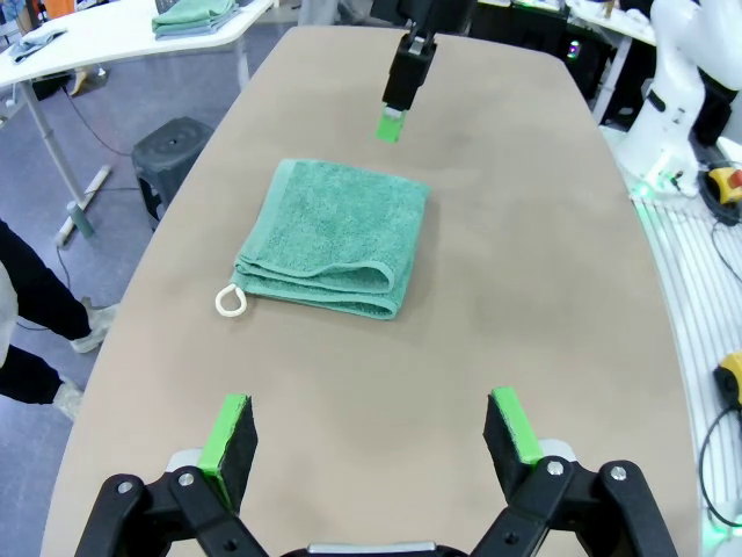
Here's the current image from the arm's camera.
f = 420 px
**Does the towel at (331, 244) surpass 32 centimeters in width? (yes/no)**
no

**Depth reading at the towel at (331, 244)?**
approximately 42.0 centimeters

